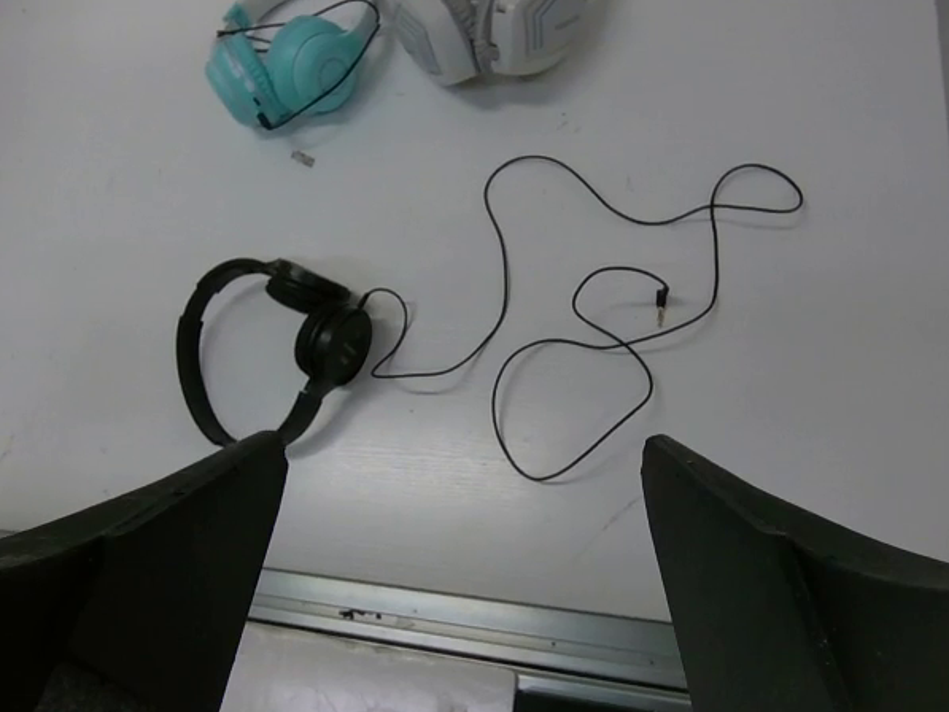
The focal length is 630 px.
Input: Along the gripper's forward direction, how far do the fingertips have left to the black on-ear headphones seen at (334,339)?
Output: Depth-wise, along the approach, the black on-ear headphones seen at (334,339) lies in front of the fingers by 9.6 in.
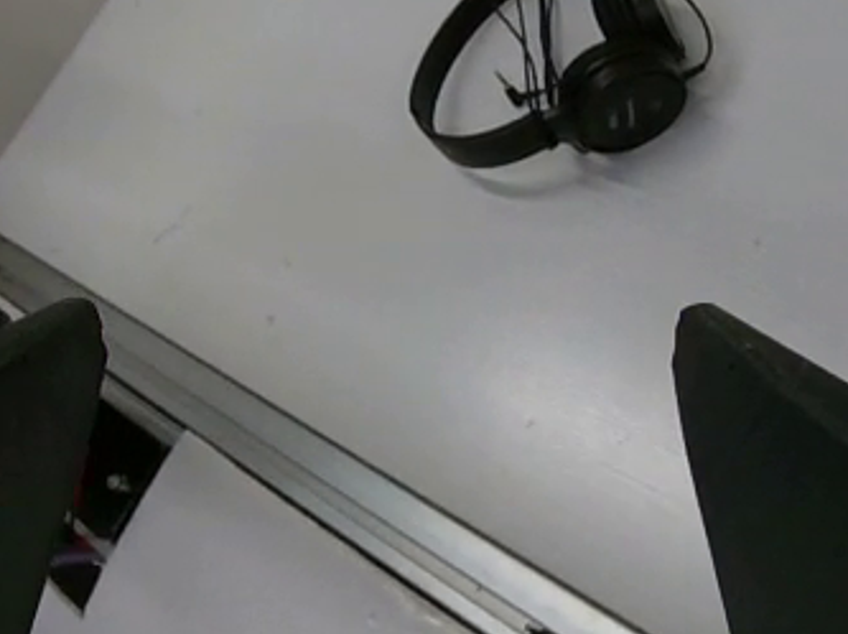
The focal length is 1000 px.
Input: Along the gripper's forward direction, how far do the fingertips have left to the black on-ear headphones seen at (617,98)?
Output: Depth-wise, along the approach, the black on-ear headphones seen at (617,98) lies in front of the fingers by 12.1 in.
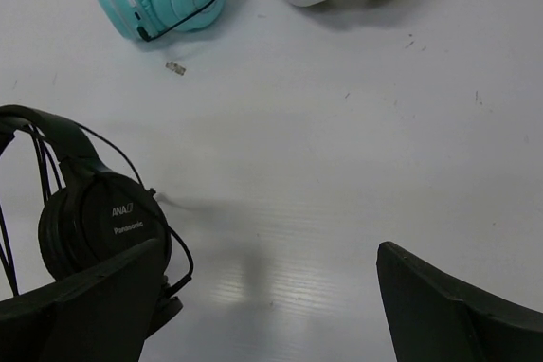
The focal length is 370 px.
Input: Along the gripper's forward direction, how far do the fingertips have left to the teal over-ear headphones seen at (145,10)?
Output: Depth-wise, along the approach, the teal over-ear headphones seen at (145,10) lies in front of the fingers by 13.0 in.
